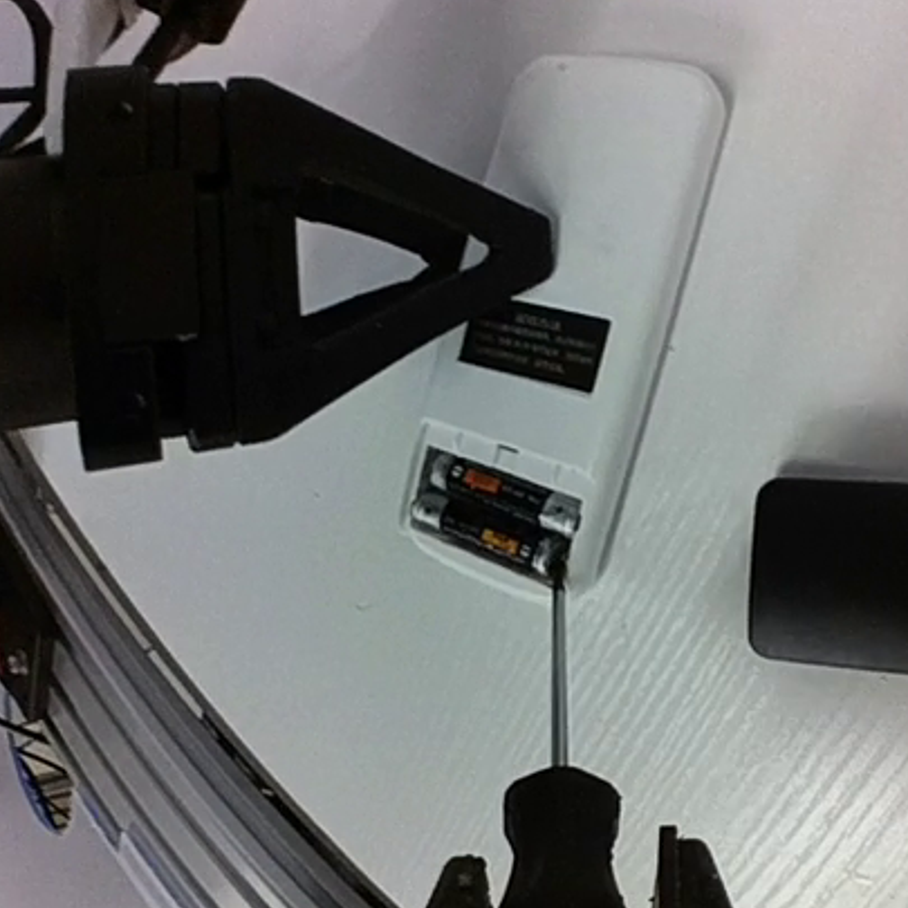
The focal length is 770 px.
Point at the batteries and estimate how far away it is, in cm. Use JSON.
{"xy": [501, 507], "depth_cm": 18.3}
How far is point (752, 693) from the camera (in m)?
0.167
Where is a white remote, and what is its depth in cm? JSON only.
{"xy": [595, 205], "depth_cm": 17.1}
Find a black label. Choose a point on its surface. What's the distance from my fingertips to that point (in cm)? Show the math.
Where the fingertips would meet: at (561, 890), depth ~ 9.3 cm
Black label: at (536, 341), depth ~ 17.5 cm
Ahead = object depth - fingertip depth = 17.5 - 9.3 = 8.2 cm
Right of the fingertips ~ -0.6 cm
Down from the fingertips ~ -8.8 cm
Distance = sqrt(ahead**2 + right**2 + down**2) = sqrt(8.2**2 + (-0.6)**2 + (-8.8)**2) = 12.0 cm
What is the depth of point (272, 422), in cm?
12.6
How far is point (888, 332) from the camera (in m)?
0.151
